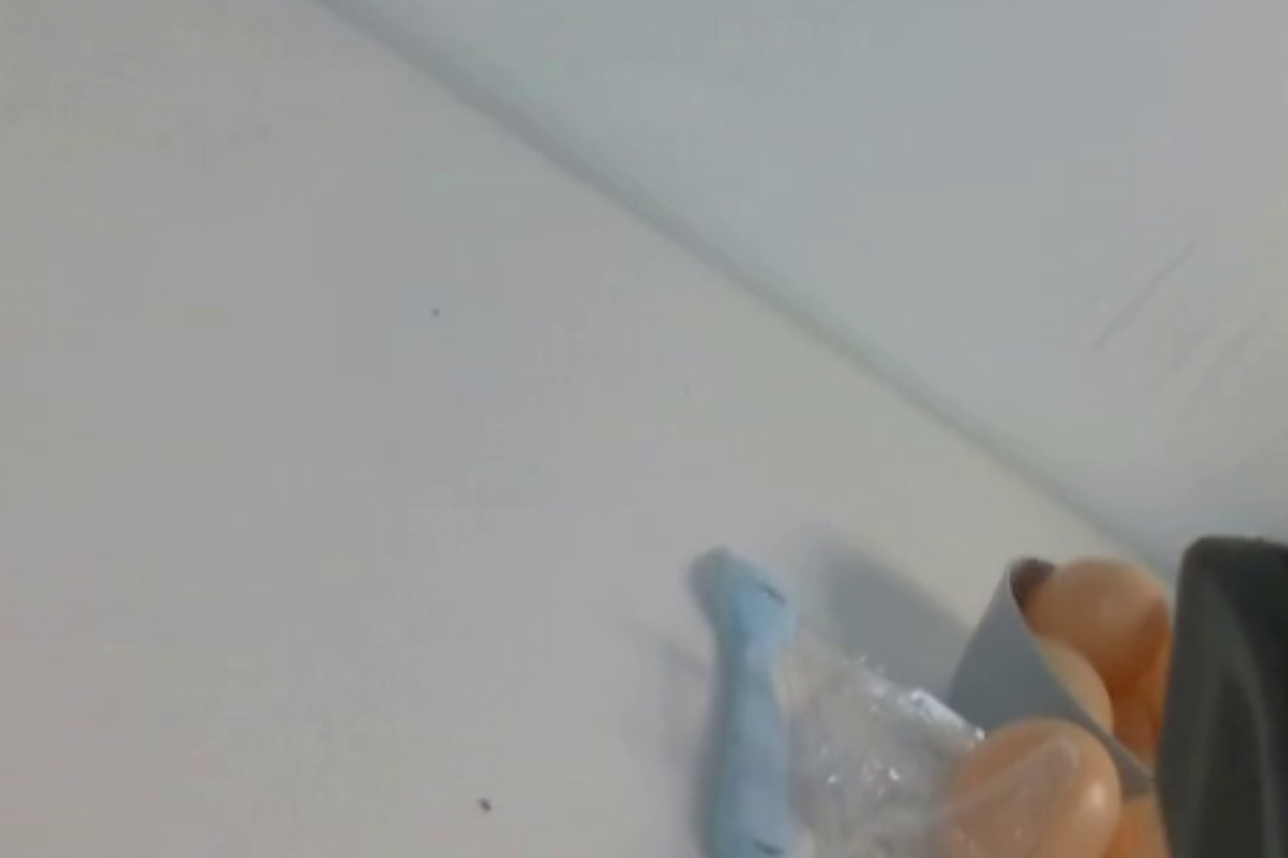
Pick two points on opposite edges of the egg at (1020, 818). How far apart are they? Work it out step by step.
Actual size: about 4.8 cm
Edge pixels: (946, 818), (1117, 818)
Size in the image = 1117 - 946 = 171 px
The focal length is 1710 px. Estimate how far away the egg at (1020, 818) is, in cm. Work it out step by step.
Depth = focal length * actual size / size in the image = 1710 * 4.8 / 171 = 48.0 cm
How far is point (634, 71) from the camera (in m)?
0.775
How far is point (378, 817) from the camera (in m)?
0.364
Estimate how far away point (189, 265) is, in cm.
49.9
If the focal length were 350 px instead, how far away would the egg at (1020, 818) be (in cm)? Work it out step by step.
Depth = focal length * actual size / size in the image = 350 * 4.8 / 171 = 9.8 cm
